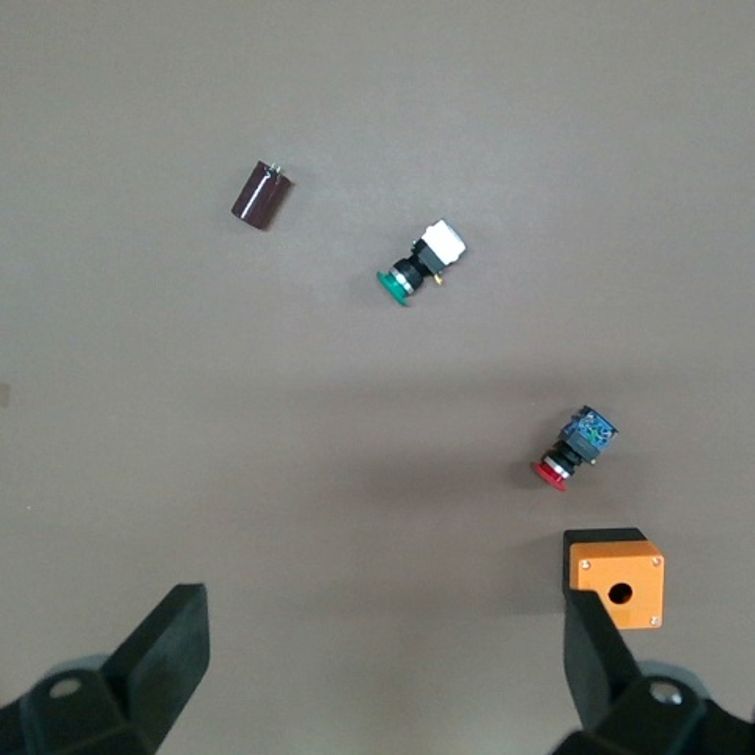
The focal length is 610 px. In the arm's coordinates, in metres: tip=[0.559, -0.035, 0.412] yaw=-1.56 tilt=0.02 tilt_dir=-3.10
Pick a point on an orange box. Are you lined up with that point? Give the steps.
Orange box: pixel (615, 573)
Spot straight below the gripper: (415, 382)
Offset right in the image ≈ 0.176 m
Offset up in the image ≈ -0.168 m
Image right, in the arm's axes = (cos(yaw), sin(yaw)) = (cos(-1.56), sin(-1.56)) = (0.011, -1.000)
Image up, in the arm's axes = (-sin(yaw), cos(yaw)) = (1.000, 0.011)
Move = offset right * image right + offset up * image up = 0.176 * (0.011, -1.000) + (-0.168) * (1.000, 0.011) = (-0.166, -0.178) m
Goal = tip + move = (0.559, -0.035) + (-0.166, -0.178) = (0.393, -0.213) m
Length of the move = sqrt((-0.166)^2 + (-0.178)^2) = 0.243 m
Lined up (within 0.02 m)? 0.243 >= 0.02, so no
